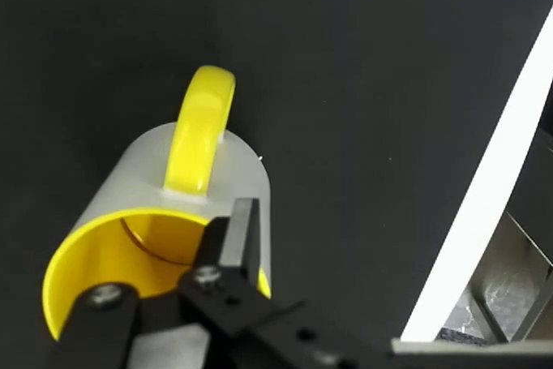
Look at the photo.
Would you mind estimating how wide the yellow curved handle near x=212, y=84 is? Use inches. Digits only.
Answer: 0.6
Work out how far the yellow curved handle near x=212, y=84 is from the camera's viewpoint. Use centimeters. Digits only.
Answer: 21.3
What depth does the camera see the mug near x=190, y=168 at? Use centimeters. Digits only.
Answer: 19.6
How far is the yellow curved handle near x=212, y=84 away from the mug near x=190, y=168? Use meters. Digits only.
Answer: 0.036
